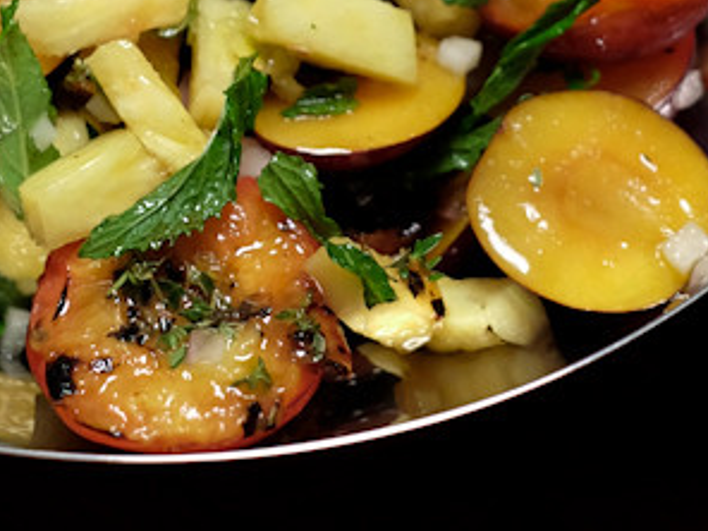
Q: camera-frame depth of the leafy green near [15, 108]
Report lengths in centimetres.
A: 46.3 centimetres
